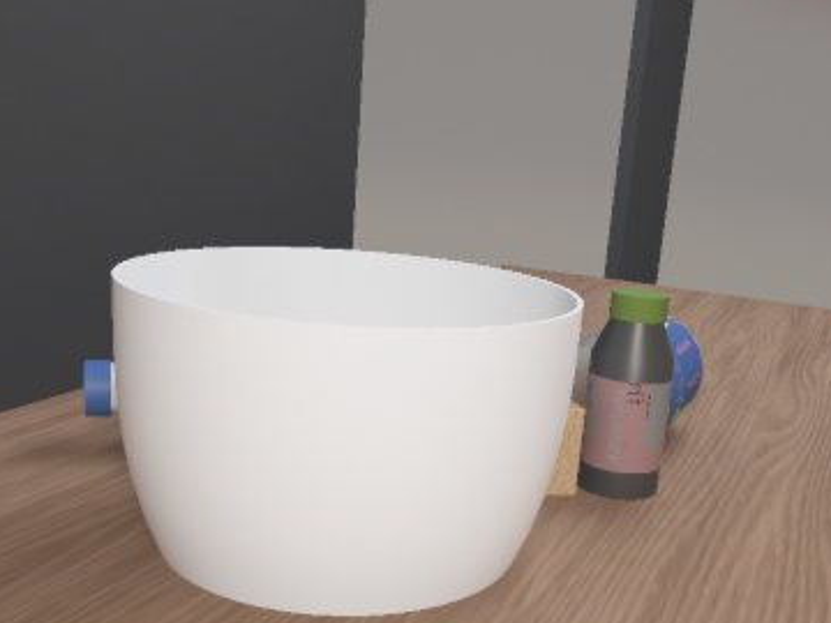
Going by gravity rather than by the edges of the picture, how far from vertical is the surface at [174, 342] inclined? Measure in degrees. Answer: 0
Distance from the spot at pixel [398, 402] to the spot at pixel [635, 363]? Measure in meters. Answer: 0.20
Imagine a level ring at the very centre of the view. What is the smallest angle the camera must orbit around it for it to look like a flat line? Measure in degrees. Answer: 11
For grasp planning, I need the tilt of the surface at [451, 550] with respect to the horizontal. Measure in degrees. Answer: 74
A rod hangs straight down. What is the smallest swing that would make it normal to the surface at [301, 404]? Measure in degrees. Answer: 89
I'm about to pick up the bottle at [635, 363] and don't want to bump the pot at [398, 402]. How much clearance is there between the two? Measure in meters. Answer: 0.05
